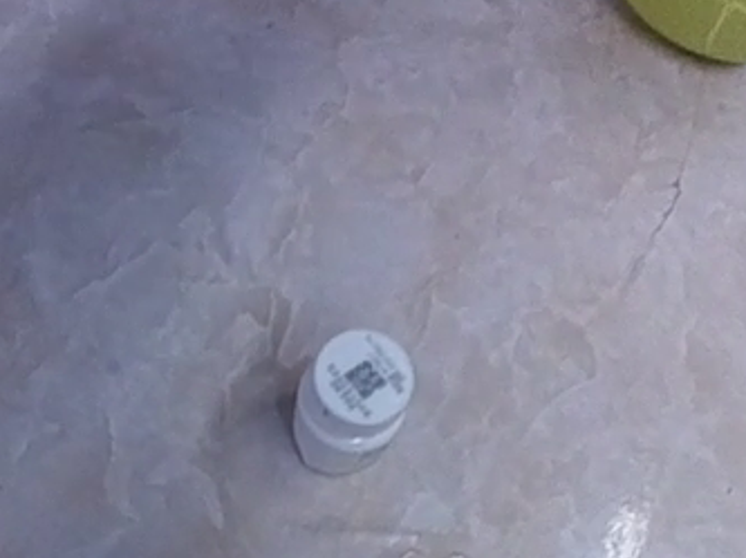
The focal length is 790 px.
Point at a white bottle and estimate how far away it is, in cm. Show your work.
Pixel: (355, 393)
Opposite edges: (302, 378), (399, 427)
Span in pixels = √((399 − 302)² + (427 − 378)²) = 109 px
Actual span ≈ 2.7 cm
Depth = focal length × actual span / span in pixels = 790 × 2.7 / 109 = 19.6 cm
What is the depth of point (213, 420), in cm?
24.2
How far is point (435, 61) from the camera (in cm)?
31.3
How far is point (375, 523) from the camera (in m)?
0.230
